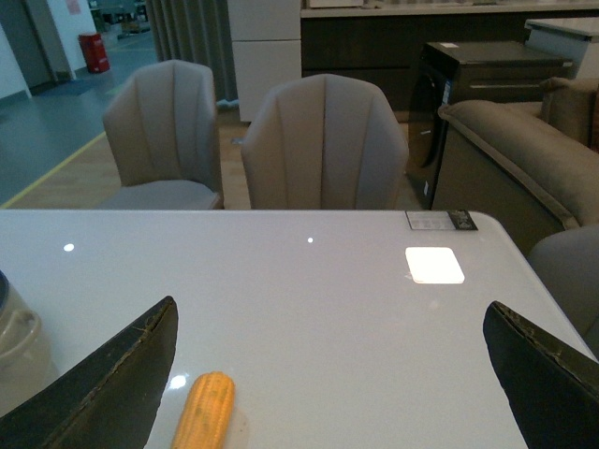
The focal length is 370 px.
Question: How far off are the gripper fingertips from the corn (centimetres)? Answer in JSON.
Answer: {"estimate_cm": 34.3}

